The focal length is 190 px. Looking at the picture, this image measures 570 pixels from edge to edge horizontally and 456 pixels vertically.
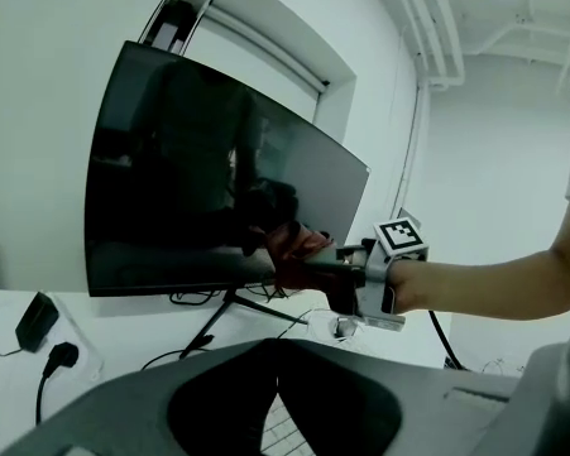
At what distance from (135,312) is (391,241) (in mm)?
511

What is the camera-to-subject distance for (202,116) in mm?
246

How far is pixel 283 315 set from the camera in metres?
0.488

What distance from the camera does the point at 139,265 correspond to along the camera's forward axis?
0.807 ft

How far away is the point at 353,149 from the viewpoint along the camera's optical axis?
3.094 feet

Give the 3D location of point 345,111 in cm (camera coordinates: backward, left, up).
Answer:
(-86.2, -30.1, 57.8)

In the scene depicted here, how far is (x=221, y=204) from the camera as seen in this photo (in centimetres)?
30.7

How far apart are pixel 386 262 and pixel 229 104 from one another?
32.4cm

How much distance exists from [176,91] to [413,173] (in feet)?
6.438

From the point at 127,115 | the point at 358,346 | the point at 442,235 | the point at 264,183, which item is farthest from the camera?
the point at 442,235

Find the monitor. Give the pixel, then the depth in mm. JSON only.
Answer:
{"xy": [212, 192], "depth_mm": 292}

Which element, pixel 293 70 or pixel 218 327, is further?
pixel 293 70

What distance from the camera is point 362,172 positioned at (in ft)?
1.756

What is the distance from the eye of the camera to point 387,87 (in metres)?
1.082

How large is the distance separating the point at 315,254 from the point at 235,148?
214 mm

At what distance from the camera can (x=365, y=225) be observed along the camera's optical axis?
4.296ft

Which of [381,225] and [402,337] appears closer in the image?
[381,225]

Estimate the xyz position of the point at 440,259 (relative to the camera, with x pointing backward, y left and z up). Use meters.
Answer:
(-1.574, -1.528, -0.277)
